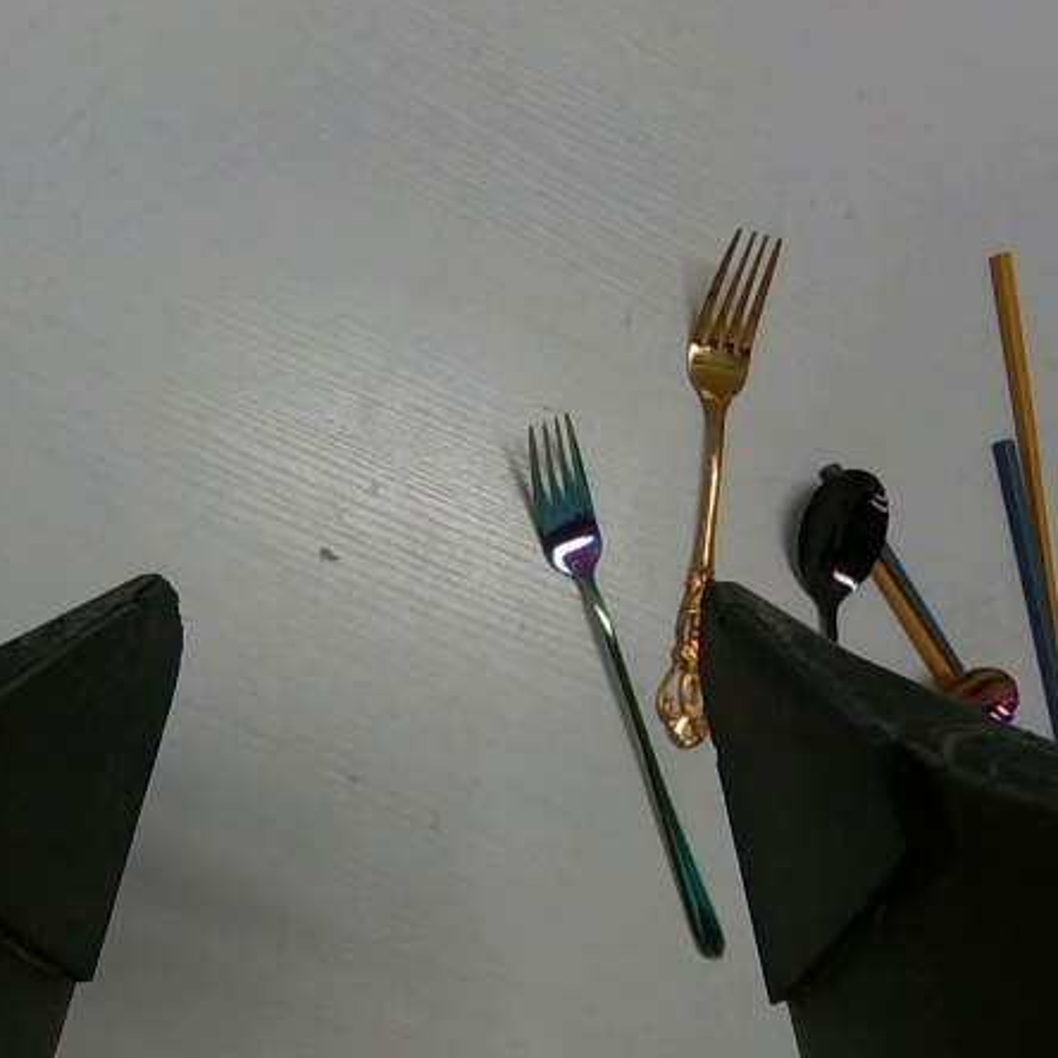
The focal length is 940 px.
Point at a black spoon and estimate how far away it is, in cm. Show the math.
Position in the image: (844, 527)
Edges: (810, 597), (871, 476)
Span in pixels = √((871 - 810)² + (597 - 476)²) = 136 px
Real span ≈ 5.4 cm
Depth = focal length × real span / span in pixels = 940 × 5.4 / 136 = 37.3 cm
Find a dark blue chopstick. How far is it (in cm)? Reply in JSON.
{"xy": [1018, 508], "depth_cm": 40.4}
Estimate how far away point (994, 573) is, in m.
0.402
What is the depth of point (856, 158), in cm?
41.3
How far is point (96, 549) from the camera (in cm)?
31.9
